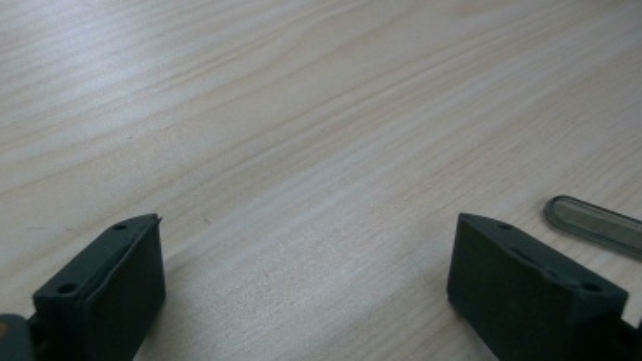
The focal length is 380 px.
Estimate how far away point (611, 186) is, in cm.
12.3
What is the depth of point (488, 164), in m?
0.13
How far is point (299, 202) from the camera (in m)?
0.12
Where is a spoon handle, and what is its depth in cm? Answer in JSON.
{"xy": [596, 226], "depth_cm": 11.3}
